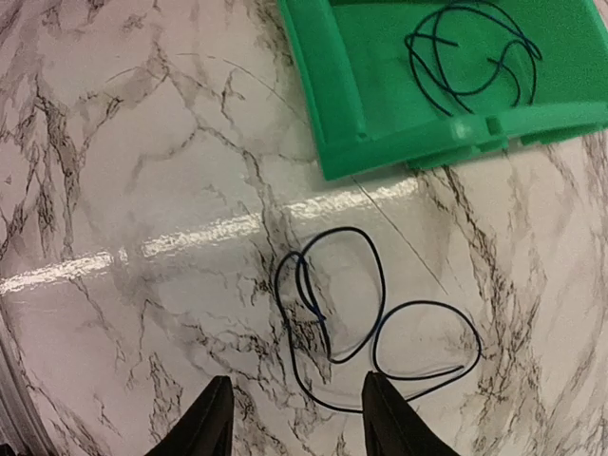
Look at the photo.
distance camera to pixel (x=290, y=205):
0.171m
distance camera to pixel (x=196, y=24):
0.169m
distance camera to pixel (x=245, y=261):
0.170m
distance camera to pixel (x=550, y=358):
0.182m
